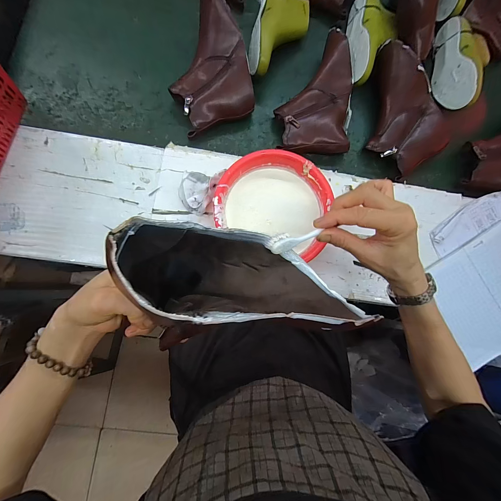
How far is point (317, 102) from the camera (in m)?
0.455
